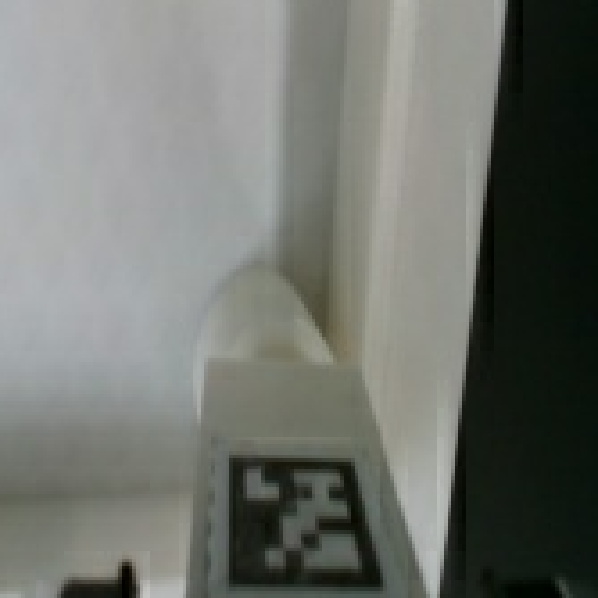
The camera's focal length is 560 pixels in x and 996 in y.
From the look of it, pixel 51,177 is 126 millimetres from the camera.
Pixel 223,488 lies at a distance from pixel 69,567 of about 81 millimetres.
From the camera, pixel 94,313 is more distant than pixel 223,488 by 55 millimetres.
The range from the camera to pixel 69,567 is 141 millimetres.
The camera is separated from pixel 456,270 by 131 millimetres.
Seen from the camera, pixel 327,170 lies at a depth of 144 millimetres.
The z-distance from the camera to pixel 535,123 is 161 millimetres.
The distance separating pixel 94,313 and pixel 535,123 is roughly 121 millimetres.
